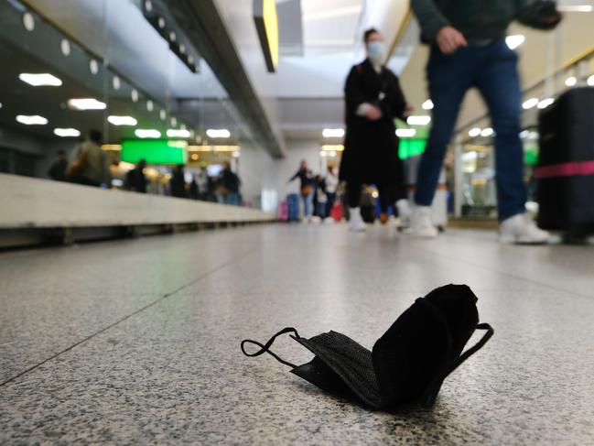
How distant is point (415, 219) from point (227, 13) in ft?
11.6

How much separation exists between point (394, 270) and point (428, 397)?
1.52 m

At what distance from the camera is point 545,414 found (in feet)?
1.75

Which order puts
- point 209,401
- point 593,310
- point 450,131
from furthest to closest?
point 450,131
point 593,310
point 209,401

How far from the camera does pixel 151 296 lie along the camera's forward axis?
1.39m

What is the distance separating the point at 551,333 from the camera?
3.01ft

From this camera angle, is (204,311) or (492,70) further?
(492,70)

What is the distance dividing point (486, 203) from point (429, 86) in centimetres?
516

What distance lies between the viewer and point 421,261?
7.89 ft

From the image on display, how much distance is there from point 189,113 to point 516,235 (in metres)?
5.69

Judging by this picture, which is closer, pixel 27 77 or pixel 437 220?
pixel 27 77

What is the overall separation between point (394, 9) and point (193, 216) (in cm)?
656

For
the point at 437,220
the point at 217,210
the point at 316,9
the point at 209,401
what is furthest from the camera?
the point at 316,9

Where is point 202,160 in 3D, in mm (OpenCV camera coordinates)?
(-1697, -1121, 8758)

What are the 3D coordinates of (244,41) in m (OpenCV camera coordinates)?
(-0.81, -2.83, 7.60)

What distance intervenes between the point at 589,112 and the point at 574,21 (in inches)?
123

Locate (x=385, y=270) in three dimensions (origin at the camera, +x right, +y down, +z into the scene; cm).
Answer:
(37, 20, 201)

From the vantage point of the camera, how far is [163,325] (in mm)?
996

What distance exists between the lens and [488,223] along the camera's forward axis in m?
7.93

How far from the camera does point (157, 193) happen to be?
6.04 meters

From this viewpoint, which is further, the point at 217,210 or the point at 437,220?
the point at 217,210

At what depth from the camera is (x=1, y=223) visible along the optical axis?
9.41ft

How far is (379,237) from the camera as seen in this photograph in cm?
514
